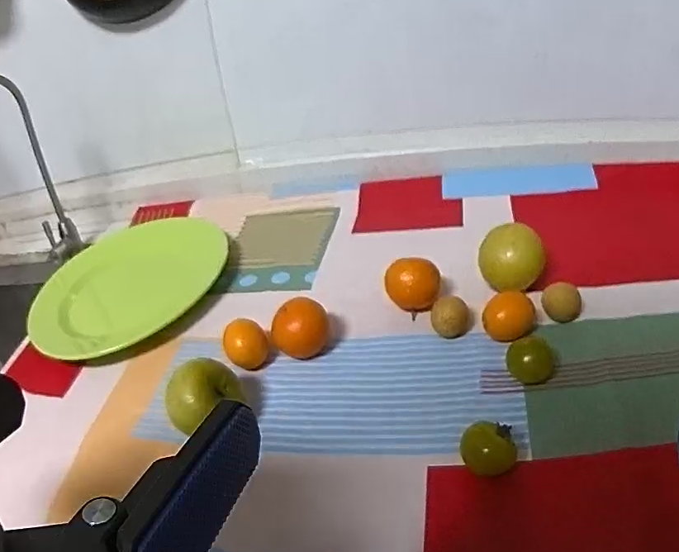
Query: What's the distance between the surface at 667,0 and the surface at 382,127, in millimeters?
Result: Straight line: 327 mm.
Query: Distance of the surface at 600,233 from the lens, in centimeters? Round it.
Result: Maybe 39 cm.
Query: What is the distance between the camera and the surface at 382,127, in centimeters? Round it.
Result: The depth is 52 cm.
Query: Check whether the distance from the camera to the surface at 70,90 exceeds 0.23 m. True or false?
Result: true
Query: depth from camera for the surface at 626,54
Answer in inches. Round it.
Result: It's about 16 in away.
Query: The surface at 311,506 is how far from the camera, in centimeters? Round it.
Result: The depth is 25 cm.
